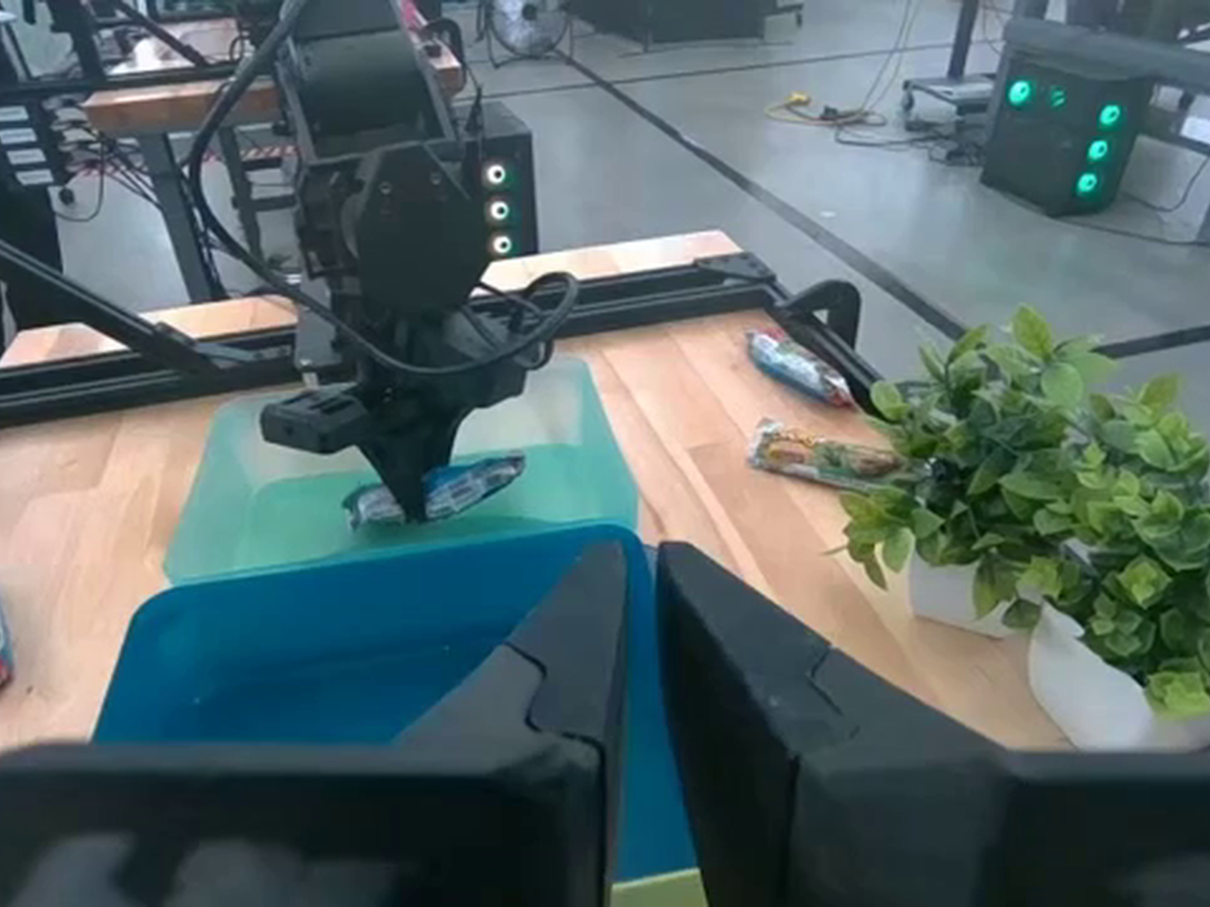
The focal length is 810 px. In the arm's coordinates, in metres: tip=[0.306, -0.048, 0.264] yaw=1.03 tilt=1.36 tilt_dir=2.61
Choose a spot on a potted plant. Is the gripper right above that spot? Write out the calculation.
Potted plant: at (979, 424)
Spot straight below the gripper: below the picture
Gap right in the picture ≈ 0.184 m
Gap up in the picture ≈ 0.254 m
Picture right, in the arm's axes = (cos(yaw), sin(yaw)) = (cos(1.03), sin(1.03)) = (0.515, 0.857)
Picture up, in the arm's axes = (-sin(yaw), cos(yaw)) = (-0.857, 0.515)
Move = gap right × picture right + gap up × picture up = 0.184 × (0.515, 0.857) + 0.254 × (-0.857, 0.515) = (-0.123, 0.288) m
New position = tip + move = (0.306, -0.048) + (-0.123, 0.288) = (0.183, 0.240) m
Length of the move = √((-0.123)² + 0.288²) = 0.313 m
Lined up (within 0.02 m)? 0.313 ≥ 0.02, so no
